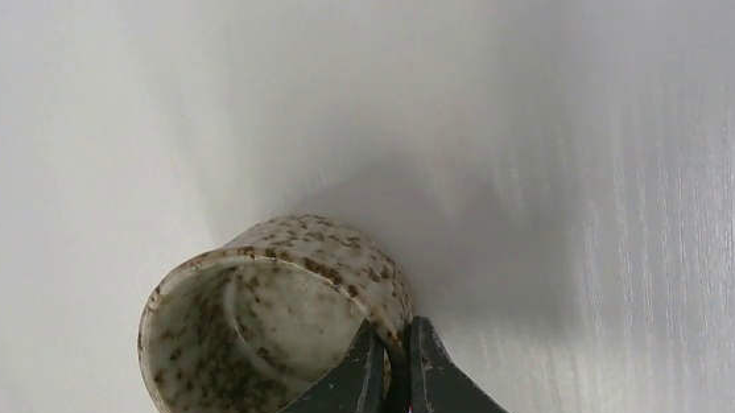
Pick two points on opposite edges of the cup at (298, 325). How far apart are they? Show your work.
True size ≈ 6.6 cm
Edges: (144, 307), (402, 338)
Size in the image = √((402 - 144)² + (338 - 307)²) = 260 px
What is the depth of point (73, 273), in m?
0.22
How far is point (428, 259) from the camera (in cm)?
15.2
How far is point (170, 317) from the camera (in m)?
0.14
